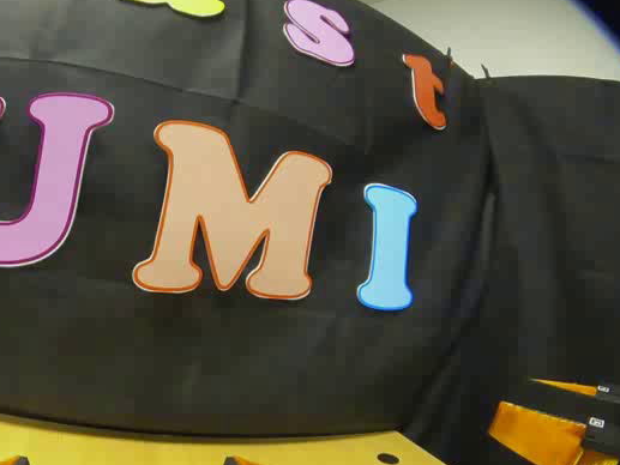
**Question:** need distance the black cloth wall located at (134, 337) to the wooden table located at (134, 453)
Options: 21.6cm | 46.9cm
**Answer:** 21.6cm

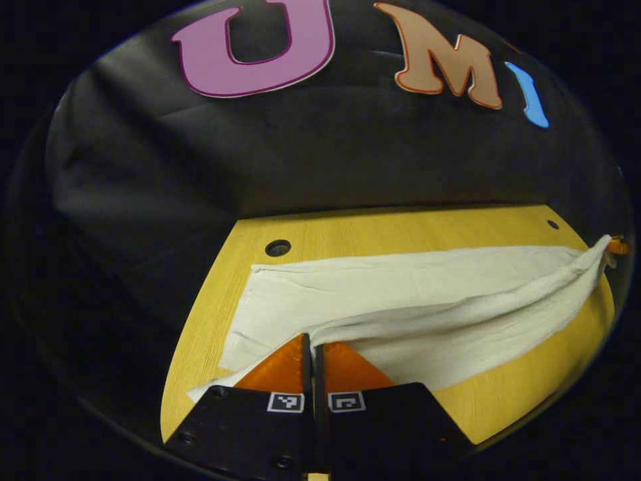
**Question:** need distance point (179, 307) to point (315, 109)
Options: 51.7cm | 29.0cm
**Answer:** 51.7cm

